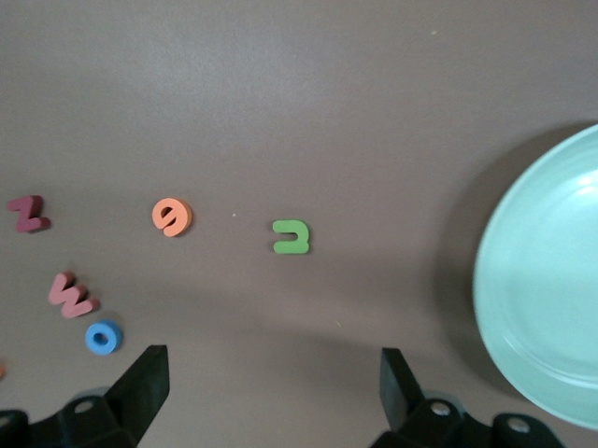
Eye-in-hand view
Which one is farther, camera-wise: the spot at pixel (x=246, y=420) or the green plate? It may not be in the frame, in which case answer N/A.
The spot at pixel (x=246, y=420), by depth.
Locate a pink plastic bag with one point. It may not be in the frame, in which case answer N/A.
N/A
